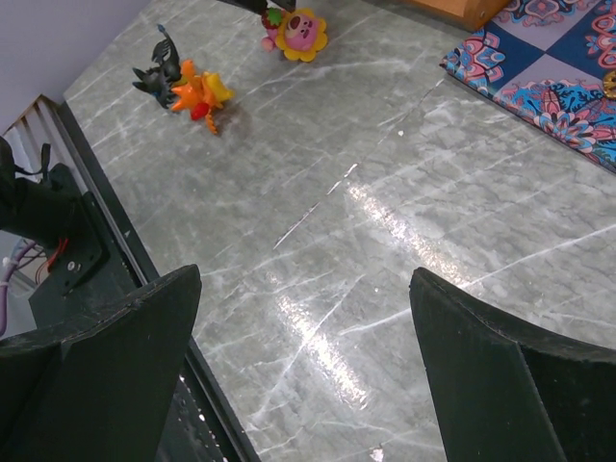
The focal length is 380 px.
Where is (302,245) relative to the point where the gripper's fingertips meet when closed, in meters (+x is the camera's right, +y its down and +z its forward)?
(-0.005, -0.004, 0.172)

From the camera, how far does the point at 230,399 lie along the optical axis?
0.298 metres

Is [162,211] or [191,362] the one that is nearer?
[191,362]

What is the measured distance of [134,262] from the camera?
399mm

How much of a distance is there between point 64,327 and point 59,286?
0.406 m

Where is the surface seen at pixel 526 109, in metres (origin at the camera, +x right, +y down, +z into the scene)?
(0.154, -0.088, 0.275)

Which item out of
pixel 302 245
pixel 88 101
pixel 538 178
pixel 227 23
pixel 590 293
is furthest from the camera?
pixel 88 101

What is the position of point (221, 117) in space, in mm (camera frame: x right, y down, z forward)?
(-105, -125, 422)

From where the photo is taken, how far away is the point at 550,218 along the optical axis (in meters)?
0.252

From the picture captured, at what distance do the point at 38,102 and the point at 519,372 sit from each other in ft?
2.538

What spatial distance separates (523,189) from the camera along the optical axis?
26.6 centimetres

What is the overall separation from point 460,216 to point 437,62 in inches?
5.91

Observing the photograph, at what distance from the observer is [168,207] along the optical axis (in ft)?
1.330

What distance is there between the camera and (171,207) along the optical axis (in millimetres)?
404

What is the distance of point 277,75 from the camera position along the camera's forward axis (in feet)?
1.349

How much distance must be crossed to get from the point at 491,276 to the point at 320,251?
5.08 inches

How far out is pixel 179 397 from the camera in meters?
0.315

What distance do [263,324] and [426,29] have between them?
307 mm

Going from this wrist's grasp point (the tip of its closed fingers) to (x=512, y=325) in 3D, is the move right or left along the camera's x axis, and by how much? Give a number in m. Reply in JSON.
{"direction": "right", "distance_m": 0.051}

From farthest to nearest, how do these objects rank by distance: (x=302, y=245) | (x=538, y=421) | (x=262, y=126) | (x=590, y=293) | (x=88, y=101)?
(x=88, y=101) > (x=262, y=126) > (x=302, y=245) > (x=590, y=293) > (x=538, y=421)

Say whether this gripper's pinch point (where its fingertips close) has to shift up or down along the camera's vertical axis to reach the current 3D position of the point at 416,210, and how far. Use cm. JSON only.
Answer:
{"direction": "up", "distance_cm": 3.3}

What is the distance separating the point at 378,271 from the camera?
0.940ft

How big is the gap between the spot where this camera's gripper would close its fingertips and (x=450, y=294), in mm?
60

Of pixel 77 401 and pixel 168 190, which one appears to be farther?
pixel 168 190

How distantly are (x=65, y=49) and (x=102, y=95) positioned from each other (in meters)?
0.129

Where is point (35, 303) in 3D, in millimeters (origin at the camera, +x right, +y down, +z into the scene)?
(-320, 85, 427)

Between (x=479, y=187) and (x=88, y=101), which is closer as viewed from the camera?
(x=479, y=187)
